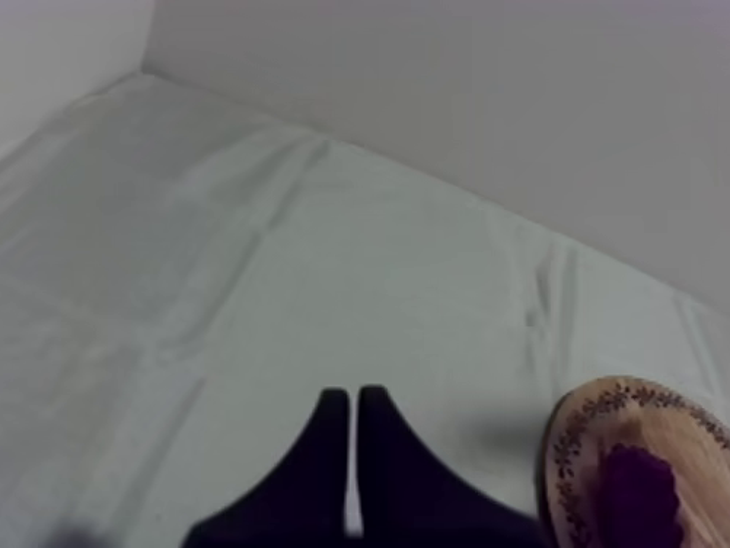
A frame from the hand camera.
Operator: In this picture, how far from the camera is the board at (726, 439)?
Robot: Depth: 0.489 m.
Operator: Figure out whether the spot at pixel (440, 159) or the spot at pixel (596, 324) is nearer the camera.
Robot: Going with the spot at pixel (596, 324).
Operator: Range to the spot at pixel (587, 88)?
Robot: 0.608 m from the camera.
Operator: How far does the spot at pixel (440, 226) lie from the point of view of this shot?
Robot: 0.600 m or so.
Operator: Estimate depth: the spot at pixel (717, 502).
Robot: I'd estimate 0.418 m.
